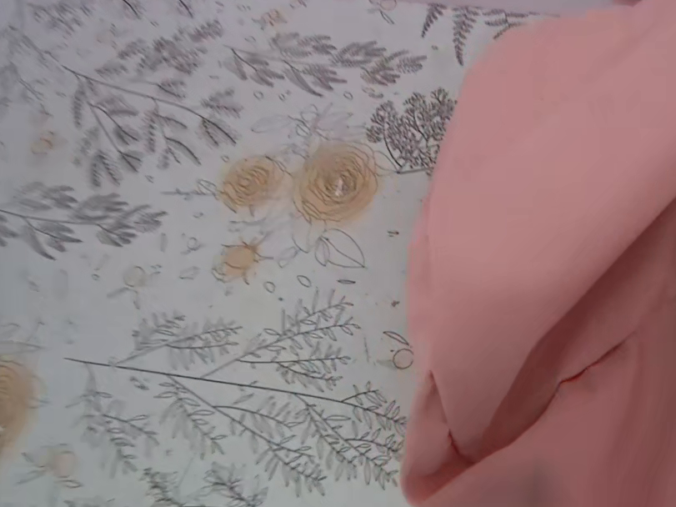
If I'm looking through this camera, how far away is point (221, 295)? Close to 27 cm.
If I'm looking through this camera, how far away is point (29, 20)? Close to 40 cm.
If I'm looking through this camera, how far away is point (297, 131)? Close to 30 cm.
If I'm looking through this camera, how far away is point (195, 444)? Close to 24 cm.
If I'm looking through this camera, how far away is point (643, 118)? Close to 16 cm.
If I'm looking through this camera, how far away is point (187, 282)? Close to 28 cm.
